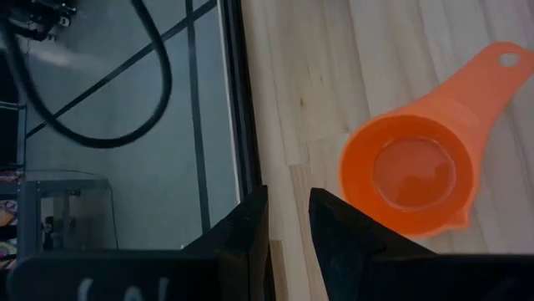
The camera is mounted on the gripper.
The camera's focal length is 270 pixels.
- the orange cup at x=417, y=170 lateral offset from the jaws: right by 4 inches
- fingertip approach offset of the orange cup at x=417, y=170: 4 inches
